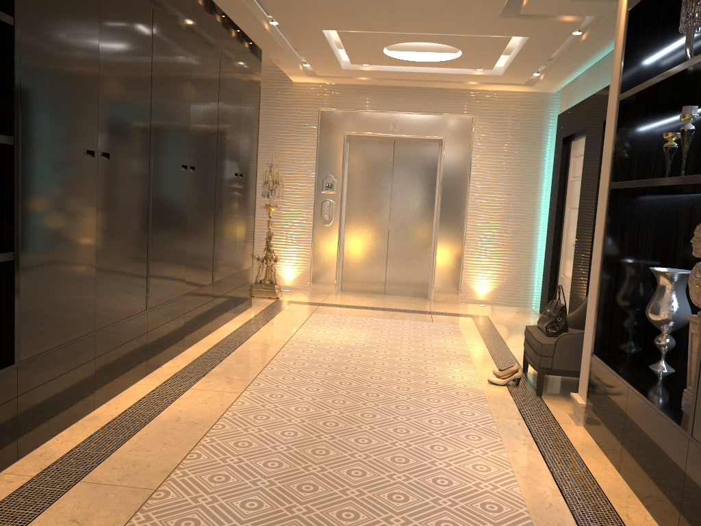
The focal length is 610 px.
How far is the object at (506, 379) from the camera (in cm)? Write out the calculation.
Endpoints: (488, 381), (521, 369)
Real size: about 24.7 cm
Apparent size = sqrt((521 - 488)^2 + (381 - 369)^2) = 35 px
Distance from the camera = focal length * real size / apparent size = 610 * 24.7 / 35 = 430.5 cm
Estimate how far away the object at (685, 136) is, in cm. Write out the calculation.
Endpoints: (686, 105), (668, 177)
Real size: about 35.3 cm
Apparent size = sqrt((686 - 668)^2 + (177 - 105)^2) = 74 px
Distance from the camera = focal length * real size / apparent size = 610 * 35.3 / 74 = 291.0 cm
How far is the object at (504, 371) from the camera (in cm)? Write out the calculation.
Endpoints: (493, 376), (519, 366)
Real size: about 20.3 cm
Apparent size = sqrt((519 - 493)^2 + (376 - 366)^2) = 28 px
Distance from the camera = focal length * real size / apparent size = 610 * 20.3 / 28 = 442.2 cm
